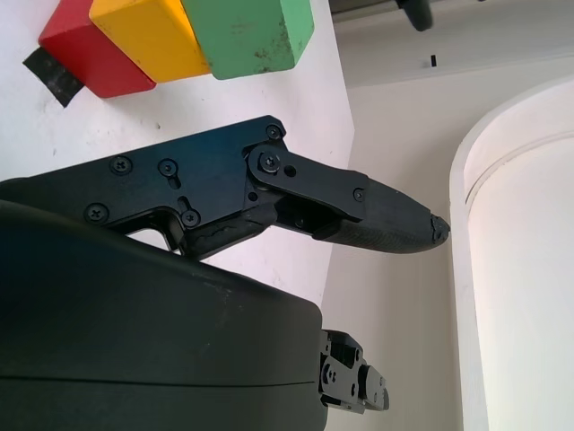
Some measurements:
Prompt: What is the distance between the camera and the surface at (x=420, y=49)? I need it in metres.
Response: Its depth is about 1.897 m.

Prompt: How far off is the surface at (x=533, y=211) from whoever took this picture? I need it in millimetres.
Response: Maybe 1033 mm.

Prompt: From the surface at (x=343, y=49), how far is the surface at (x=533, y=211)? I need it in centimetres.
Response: roughly 153.7 cm

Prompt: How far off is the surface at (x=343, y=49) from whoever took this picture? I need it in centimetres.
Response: It's roughly 213.0 cm from the lens.

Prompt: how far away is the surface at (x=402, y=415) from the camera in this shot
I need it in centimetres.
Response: It's about 87.1 cm away.

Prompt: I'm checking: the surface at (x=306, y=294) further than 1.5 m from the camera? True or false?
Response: false

